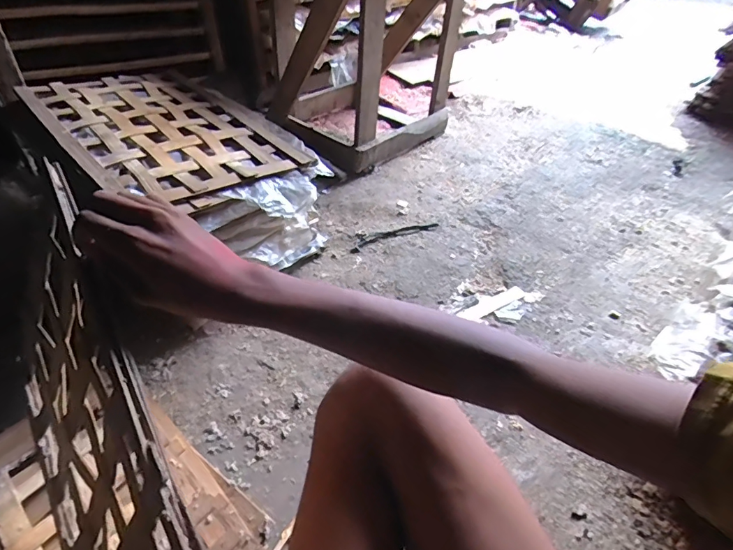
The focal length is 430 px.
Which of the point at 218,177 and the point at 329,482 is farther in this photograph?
the point at 218,177

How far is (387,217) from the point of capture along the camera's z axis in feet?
3.765

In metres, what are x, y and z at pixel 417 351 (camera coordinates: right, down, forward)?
(0.042, 0.063, 0.357)

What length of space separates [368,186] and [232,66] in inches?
30.22

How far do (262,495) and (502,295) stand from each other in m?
0.589

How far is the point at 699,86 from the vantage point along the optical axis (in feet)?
6.086

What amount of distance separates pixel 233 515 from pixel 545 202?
1.050 meters

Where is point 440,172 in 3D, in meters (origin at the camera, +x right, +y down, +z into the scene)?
(0.226, -0.314, 1.331)

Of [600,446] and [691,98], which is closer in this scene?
[600,446]

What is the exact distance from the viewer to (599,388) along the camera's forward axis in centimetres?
29.2

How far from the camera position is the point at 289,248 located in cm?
88.5

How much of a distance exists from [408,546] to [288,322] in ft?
0.885

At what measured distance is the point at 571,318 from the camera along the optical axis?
0.869 m

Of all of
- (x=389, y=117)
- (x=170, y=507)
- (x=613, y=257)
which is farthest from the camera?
(x=389, y=117)

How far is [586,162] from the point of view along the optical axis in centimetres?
141.1

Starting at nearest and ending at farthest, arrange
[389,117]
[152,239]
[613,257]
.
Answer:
[152,239], [613,257], [389,117]

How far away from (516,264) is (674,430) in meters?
0.775

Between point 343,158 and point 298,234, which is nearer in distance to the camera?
point 298,234

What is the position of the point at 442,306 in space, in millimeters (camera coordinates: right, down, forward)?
(155, 64, 887)

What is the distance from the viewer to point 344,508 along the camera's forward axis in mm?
443

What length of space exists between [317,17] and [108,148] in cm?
64.1

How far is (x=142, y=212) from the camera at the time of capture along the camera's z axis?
0.328 metres

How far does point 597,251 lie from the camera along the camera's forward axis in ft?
3.413
